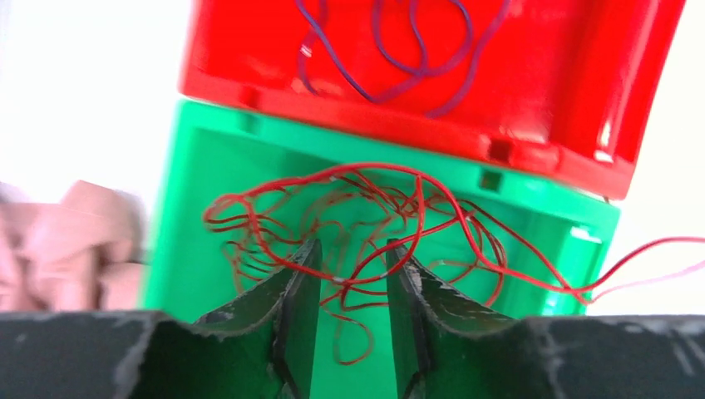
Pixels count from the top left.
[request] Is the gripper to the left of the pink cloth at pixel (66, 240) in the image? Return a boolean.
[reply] false
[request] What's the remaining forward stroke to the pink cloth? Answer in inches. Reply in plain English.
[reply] Close to 1.2 inches.
